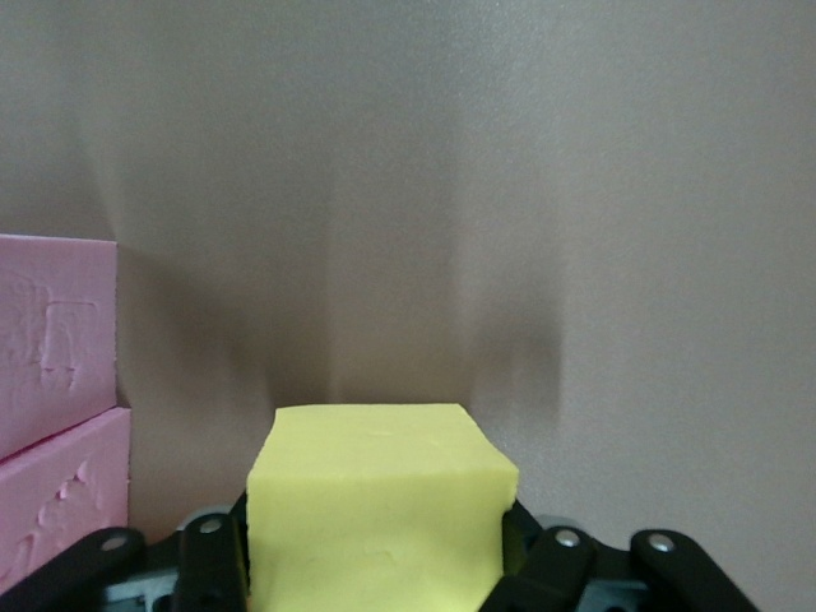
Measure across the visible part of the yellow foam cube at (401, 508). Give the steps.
True span ≈ 6.1 cm
Edges: (247, 508), (508, 508)
Span in pixels = 508 - 247 = 261 px
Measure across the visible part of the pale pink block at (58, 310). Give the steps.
True span ≈ 5.8 cm
Edges: (58, 239), (58, 431)
Span in pixels = 431 - 239 = 192 px
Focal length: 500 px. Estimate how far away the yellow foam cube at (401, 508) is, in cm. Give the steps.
Depth = focal length * true span / span in pixels = 500 * 6.1 / 261 = 11.7 cm
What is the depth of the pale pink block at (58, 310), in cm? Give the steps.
Depth = focal length * true span / span in pixels = 500 * 5.8 / 192 = 15.1 cm
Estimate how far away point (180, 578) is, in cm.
8.9
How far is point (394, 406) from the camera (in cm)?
16.0
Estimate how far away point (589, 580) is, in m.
0.101
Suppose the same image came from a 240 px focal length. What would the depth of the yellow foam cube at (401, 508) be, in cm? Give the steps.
Depth = focal length * true span / span in pixels = 240 * 6.1 / 261 = 5.6 cm
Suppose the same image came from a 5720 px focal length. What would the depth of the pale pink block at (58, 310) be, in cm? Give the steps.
Depth = focal length * true span / span in pixels = 5720 * 5.8 / 192 = 172.8 cm
